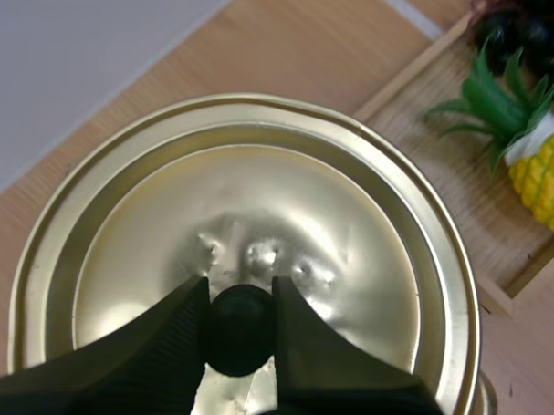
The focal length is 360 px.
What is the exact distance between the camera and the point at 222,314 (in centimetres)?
11.1

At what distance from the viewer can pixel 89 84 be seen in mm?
282

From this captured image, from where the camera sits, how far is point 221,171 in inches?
5.69

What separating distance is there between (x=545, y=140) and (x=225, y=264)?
0.19m

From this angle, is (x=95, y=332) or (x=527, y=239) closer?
(x=95, y=332)

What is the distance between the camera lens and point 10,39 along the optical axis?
29.5 centimetres

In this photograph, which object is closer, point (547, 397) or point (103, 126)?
point (547, 397)

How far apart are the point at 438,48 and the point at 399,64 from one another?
0.03 metres

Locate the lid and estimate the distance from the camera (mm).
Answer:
(282, 231), 144 mm

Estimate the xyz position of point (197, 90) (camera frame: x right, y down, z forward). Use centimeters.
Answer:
(-6.2, -9.2, 27.7)

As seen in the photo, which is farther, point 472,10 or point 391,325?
point 472,10

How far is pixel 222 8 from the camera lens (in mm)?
288

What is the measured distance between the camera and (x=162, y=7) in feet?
0.96

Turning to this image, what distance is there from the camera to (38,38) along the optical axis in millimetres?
294

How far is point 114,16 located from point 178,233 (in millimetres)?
246

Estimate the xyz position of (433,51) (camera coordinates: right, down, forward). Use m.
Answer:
(0.111, -0.111, 0.248)

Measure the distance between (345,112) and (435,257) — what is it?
0.16 m

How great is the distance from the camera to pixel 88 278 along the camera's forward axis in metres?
0.14
